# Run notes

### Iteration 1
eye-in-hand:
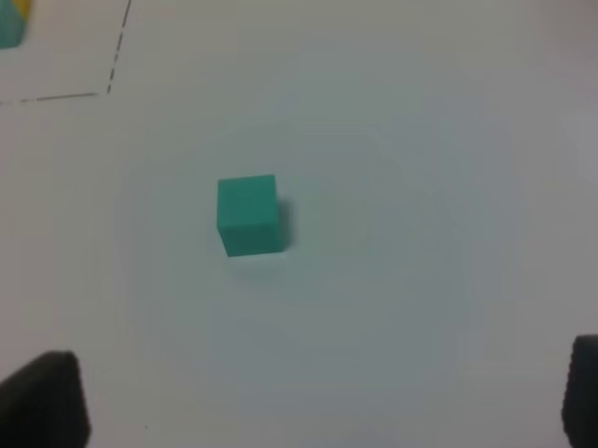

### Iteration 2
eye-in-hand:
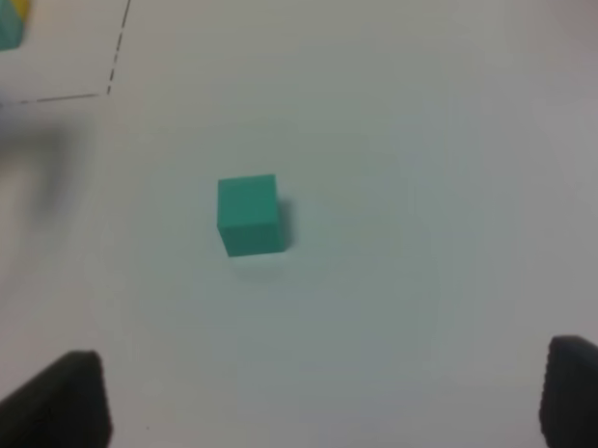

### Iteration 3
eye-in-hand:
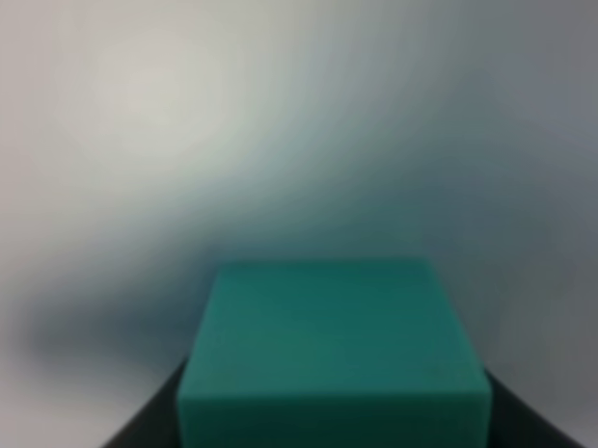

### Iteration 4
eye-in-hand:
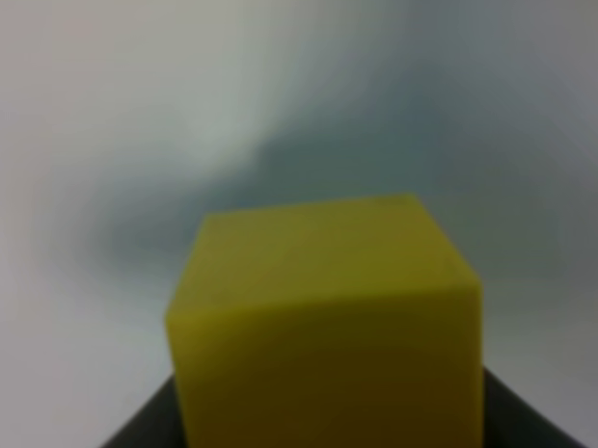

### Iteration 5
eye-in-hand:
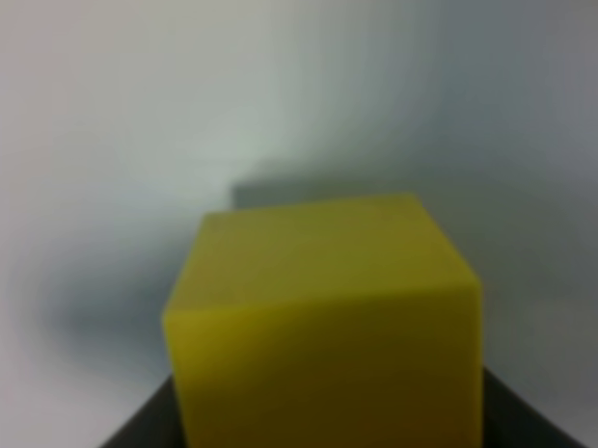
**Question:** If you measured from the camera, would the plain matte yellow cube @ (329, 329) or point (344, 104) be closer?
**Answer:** The plain matte yellow cube @ (329, 329)

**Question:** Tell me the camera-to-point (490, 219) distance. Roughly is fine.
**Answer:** Approximately 0.12 m

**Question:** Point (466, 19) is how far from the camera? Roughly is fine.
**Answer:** Approximately 0.12 m

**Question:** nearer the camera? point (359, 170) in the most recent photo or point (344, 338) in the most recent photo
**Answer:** Point (344, 338) in the most recent photo

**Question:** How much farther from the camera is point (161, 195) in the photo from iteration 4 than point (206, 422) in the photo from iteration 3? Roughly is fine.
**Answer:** 0.07 m

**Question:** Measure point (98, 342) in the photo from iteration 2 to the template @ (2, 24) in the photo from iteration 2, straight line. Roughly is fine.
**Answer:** Approximately 0.34 m

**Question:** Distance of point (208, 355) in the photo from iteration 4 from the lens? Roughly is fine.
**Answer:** Approximately 0.08 m

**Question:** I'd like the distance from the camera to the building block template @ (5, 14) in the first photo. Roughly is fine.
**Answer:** Approximately 0.55 m

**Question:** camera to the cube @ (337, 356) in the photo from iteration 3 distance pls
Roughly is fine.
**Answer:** Approximately 0.09 m

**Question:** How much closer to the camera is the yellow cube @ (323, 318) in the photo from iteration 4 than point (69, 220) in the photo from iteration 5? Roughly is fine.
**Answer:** 0.06 m

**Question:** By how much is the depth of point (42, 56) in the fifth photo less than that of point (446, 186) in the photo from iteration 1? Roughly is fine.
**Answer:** 0.31 m

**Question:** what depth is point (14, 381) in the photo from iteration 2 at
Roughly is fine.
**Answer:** Approximately 0.37 m

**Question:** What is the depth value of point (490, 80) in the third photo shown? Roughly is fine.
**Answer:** Approximately 0.10 m

